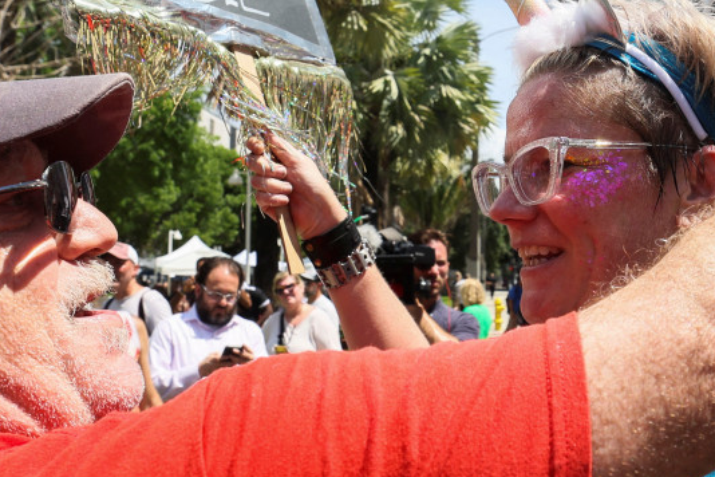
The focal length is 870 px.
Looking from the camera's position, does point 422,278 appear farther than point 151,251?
No

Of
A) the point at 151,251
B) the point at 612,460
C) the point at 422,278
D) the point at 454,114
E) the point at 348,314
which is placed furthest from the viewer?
the point at 151,251

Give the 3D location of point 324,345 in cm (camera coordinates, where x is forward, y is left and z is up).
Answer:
(650, 25, -80)

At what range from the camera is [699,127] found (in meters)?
1.56

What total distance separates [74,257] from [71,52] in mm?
7495

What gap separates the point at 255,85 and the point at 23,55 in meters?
5.45

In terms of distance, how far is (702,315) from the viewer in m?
0.80

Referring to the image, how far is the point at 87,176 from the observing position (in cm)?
154

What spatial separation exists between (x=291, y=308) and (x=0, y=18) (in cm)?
298

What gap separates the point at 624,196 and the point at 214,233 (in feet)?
110

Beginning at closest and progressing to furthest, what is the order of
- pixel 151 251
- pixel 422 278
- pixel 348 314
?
pixel 348 314 → pixel 422 278 → pixel 151 251

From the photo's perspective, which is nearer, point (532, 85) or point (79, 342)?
point (79, 342)

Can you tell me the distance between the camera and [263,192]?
2.19m

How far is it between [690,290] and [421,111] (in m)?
16.4

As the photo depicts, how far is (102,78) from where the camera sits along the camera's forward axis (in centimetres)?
128

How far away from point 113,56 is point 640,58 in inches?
40.4

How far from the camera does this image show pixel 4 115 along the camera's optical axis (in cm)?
116

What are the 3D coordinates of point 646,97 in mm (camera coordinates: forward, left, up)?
(1563, -510, 250)

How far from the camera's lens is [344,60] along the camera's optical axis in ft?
45.3

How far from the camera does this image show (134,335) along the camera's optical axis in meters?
1.45

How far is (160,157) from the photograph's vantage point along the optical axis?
2731 cm

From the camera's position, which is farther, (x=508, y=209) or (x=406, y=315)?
(x=406, y=315)

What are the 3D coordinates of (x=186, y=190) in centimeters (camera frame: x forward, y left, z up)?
(3104, 617, 170)
